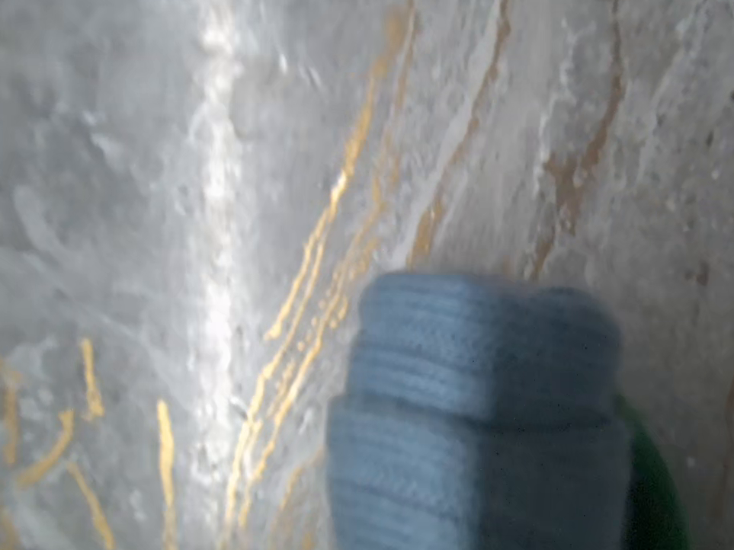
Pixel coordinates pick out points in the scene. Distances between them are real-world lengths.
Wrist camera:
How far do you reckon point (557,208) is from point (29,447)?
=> 10.9 centimeters
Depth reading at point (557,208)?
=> 9.7 centimeters
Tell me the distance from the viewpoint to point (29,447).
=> 10.7 centimeters
